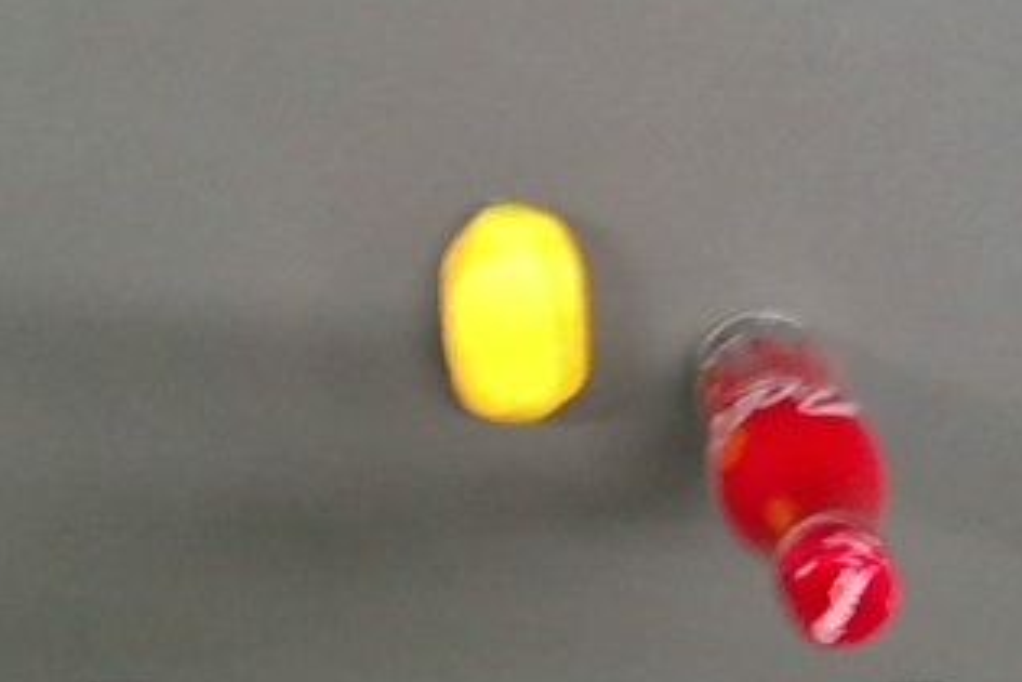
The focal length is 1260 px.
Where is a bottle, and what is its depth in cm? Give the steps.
Pixel: (796, 459)
Opposite edges: (724, 516), (875, 440)
Size in the image = √((875 − 724)² + (516 − 440)²) = 169 px
Physical size ≈ 4.8 cm
Depth = focal length × physical size / size in the image = 1260 × 4.8 / 169 = 35.8 cm
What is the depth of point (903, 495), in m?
0.494
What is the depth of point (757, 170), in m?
0.465
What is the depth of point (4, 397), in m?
0.485
